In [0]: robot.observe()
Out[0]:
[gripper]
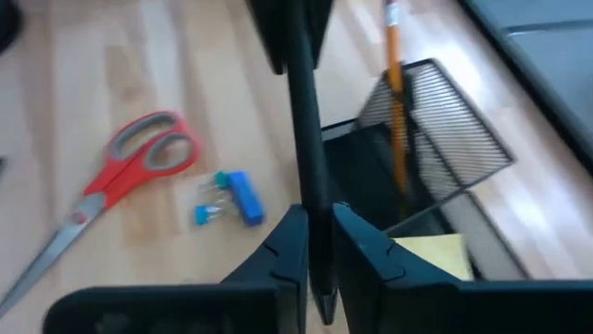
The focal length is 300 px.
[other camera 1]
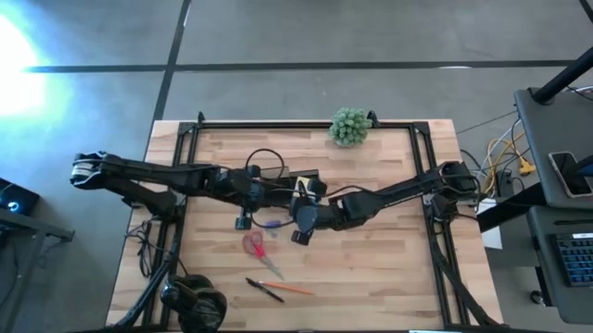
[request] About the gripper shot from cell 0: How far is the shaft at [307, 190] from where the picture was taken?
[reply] 10.4 centimeters
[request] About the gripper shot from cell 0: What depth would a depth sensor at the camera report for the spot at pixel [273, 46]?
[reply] 12.3 centimeters
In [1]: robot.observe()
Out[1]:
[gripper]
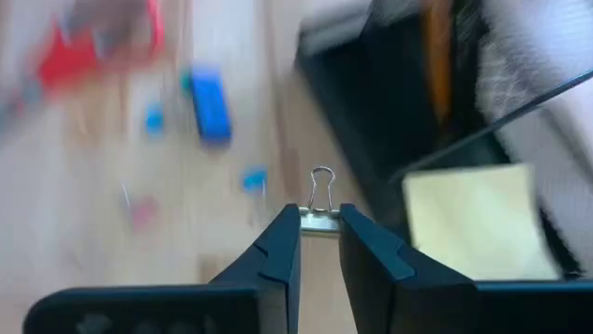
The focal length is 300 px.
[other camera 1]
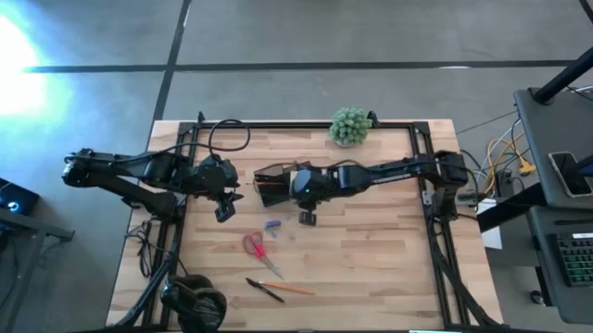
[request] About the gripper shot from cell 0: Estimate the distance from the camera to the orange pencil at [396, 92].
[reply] 23.3 centimeters
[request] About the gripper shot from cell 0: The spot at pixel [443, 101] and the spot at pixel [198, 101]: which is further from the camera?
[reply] The spot at pixel [198, 101]
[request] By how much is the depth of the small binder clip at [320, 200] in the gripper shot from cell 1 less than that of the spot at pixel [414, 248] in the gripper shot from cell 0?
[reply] 7.3 centimeters
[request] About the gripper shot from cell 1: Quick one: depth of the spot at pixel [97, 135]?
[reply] 19.9 centimeters
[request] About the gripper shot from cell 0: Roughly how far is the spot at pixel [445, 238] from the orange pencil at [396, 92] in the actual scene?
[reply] 14.1 centimeters
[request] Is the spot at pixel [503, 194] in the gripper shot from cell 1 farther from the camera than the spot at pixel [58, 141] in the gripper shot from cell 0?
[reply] No
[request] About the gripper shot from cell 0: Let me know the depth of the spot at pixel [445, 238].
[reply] 27.6 centimeters
